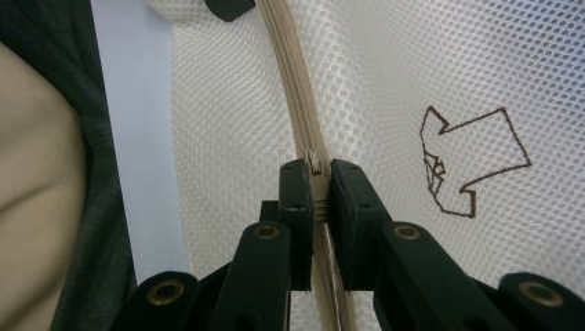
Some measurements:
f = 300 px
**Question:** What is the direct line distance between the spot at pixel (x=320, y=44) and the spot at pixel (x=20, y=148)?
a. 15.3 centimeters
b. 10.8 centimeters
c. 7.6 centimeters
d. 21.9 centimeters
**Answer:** d

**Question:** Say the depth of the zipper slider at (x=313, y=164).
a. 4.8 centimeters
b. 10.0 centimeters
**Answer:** b

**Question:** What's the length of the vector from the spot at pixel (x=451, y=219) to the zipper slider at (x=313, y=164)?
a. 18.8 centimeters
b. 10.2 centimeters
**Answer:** b

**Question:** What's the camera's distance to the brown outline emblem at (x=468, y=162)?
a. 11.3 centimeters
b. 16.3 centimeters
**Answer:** b

